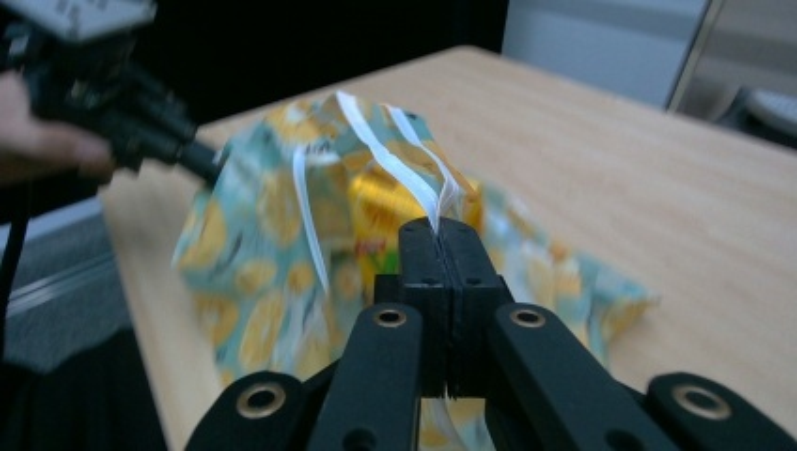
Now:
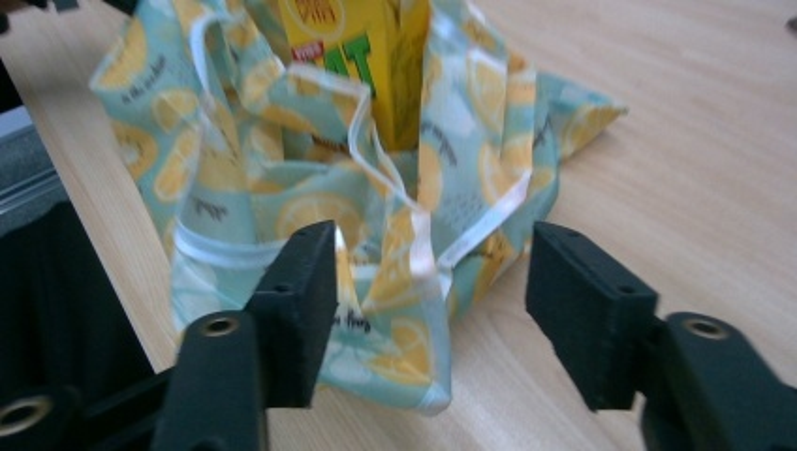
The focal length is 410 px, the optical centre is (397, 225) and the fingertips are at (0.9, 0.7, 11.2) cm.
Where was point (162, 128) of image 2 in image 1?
[243, 295]
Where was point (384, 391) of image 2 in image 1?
out of view
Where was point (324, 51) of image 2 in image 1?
[387, 247]
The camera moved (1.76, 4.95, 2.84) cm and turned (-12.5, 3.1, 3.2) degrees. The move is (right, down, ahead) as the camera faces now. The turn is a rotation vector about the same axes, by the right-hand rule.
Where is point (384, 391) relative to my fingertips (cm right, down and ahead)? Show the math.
Same point in image 1: out of view, so can't triangulate
Depth ≈ 14.5 cm
Right of the camera = (x - centre x) × depth / focal length = (384 - 397) × 14.5 / 410 = -0.5 cm
Down from the camera = (y - centre y) × depth / focal length = (391 - 225) × 14.5 / 410 = 5.9 cm
From the fingertips = (right, down, depth) - fingertips = (-0.5, 5.9, 14.5) - (0.9, 0.7, 11.2) = (-1.4, 5.2, 3.3) cm
Between the fingers? no
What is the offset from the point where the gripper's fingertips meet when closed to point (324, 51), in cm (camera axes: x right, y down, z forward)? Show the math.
Same point in image 1: (387, 247)
Lens distortion: small
Without the rotation = (387, 247) rotated by (12.5, -3.1, -3.2) degrees = (363, 158)
Disparity in y = 158 - 51 = 107 px
Pixels from centre = 158 - 225 = -67 px
Depth = (focal length × move down - pixels from centre × move ahead) / disparity = (410 × 4.95 - (-67) × 2.84) / 107 = (2029.5 - (-190.28)) / 107 = 2219.78 / 107 = 20.7 cm
Right of the camera = (x - centre x) × depth / focal length = (324 - 397) × 20.7 / 410 = -3.7 cm
Down from the camera = (y - centre y) × depth / focal length = (51 - 225) × 20.7 / 410 = -8.8 cm
From the fingertips = (right, down, depth) - fingertips = (-3.7, -8.8, 20.7) - (0.9, 0.7, 11.2) = (-4.6, -9.5, 9.5) cm
Between the fingers? no
